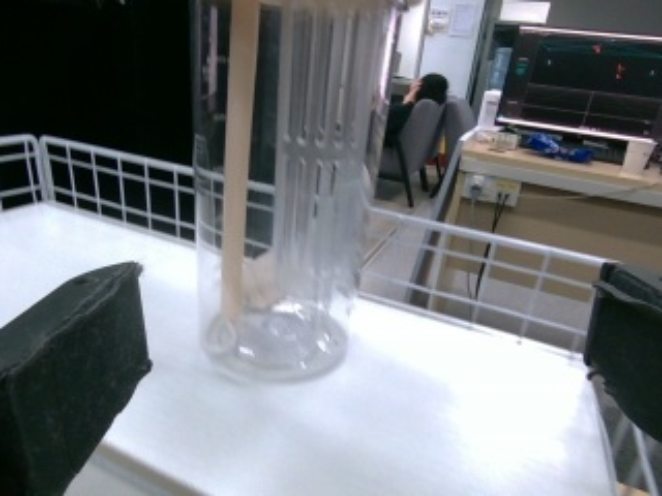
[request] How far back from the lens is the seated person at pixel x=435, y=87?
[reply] 334.8 cm.
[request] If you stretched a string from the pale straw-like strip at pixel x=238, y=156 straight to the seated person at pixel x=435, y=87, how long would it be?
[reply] 348.8 cm.
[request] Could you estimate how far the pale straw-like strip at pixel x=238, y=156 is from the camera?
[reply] 16.1 cm.
